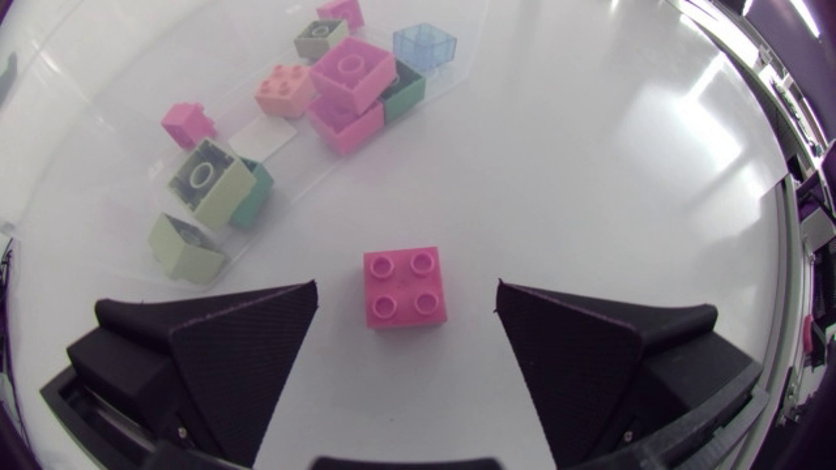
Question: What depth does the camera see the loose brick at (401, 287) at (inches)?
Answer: The loose brick at (401, 287) sits about 4.5 inches away.

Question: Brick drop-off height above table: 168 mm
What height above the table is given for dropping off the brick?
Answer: The drop-off height is given as 168 mm above the table.

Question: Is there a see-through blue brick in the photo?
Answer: Yes, there is.

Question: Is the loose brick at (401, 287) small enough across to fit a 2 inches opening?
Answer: yep

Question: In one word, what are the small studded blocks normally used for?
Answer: Building

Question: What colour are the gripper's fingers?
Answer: Black

